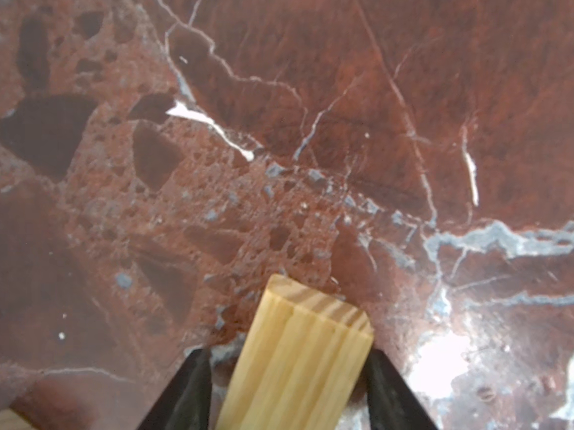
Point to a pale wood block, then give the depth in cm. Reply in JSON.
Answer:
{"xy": [296, 379], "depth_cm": 8.8}

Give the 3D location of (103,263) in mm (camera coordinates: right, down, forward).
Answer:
(-55, 13, 103)

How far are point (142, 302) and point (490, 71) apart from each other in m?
0.116

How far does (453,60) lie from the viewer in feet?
0.277

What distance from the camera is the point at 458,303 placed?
3.79 inches

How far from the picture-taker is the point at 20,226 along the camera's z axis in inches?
4.05

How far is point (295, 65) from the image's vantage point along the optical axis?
8.8 centimetres

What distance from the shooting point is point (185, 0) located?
8.7 centimetres

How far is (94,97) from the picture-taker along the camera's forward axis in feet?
0.308

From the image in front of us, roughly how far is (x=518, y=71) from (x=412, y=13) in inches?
1.23

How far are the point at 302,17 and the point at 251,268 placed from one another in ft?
0.221

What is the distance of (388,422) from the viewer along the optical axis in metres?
0.076

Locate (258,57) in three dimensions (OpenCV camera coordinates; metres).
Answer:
(-0.008, -0.041, 0.088)

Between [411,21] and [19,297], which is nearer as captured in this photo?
[411,21]

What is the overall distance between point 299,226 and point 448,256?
42mm

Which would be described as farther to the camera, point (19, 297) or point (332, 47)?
point (19, 297)

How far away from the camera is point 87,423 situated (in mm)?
113
